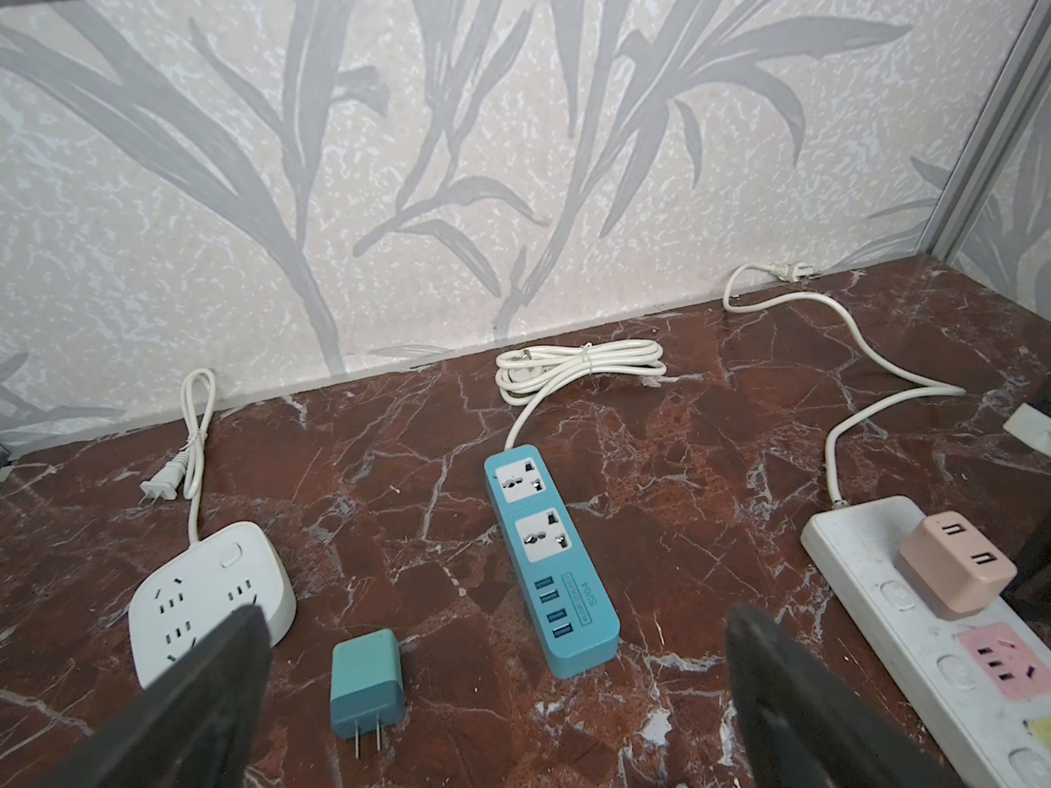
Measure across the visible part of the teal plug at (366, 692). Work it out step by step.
True size ≈ 4.5 cm
Edge pixels: (330, 696), (403, 689)
Size in pixels = √((403 - 330)² + (696 - 689)²) = 73 px
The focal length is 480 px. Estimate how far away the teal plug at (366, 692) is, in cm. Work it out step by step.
Distance = focal length · true size / size in pixels = 480 · 4.5 / 73 = 29.6 cm
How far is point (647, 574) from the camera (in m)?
0.357
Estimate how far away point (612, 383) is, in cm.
50.8
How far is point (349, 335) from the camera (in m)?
0.564
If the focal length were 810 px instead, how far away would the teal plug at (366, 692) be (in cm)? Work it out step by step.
Distance = focal length · true size / size in pixels = 810 · 4.5 / 73 = 49.9 cm
